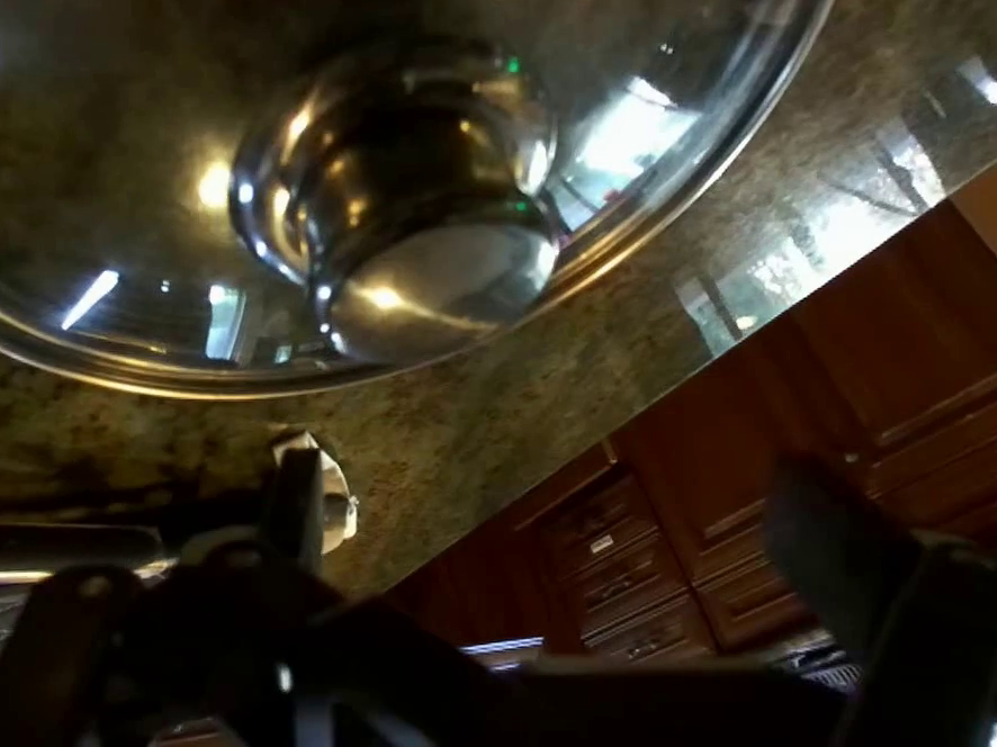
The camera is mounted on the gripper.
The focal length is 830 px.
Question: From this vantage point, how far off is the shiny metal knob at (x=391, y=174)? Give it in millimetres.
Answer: About 133 mm

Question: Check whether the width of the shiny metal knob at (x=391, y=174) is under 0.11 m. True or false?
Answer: True

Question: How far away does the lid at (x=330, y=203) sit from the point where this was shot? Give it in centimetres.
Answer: About 13.6 cm

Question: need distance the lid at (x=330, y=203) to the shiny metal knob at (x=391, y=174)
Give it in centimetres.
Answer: About 1.1 cm

